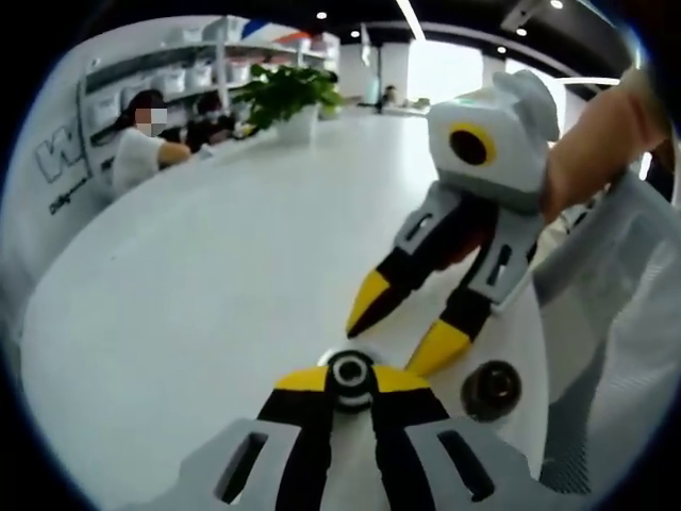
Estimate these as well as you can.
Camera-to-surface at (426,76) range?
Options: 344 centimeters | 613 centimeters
344 centimeters
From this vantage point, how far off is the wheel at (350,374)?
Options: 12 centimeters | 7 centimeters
12 centimeters
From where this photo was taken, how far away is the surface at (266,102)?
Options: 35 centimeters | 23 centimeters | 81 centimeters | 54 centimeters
54 centimeters
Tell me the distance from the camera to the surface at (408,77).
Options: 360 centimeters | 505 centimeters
360 centimeters
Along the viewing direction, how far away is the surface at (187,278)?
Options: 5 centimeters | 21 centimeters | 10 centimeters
21 centimeters
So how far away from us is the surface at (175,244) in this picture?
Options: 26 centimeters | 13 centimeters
26 centimeters
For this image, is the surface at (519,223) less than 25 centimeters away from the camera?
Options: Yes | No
Yes
